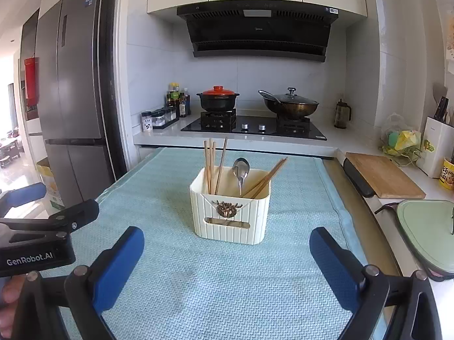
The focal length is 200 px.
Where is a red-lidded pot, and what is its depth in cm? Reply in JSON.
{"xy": [218, 98], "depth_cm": 106.3}
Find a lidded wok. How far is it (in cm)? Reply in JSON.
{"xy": [290, 105], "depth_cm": 94.4}
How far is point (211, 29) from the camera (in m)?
1.026
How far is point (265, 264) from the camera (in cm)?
36.7
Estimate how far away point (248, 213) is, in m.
0.379
